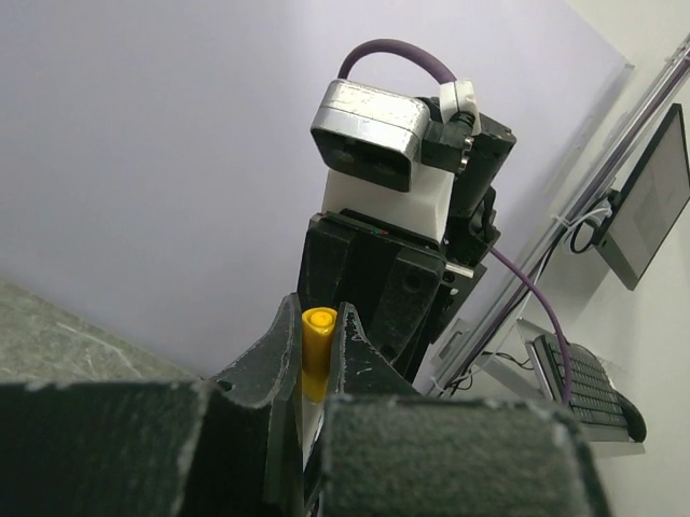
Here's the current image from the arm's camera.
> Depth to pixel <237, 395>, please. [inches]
2.7
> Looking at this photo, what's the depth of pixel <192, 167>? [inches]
26.9
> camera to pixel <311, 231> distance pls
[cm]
18.4
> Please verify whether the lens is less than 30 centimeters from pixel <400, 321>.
yes
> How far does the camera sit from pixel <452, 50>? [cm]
67.5
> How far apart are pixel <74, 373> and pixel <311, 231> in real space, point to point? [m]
0.523
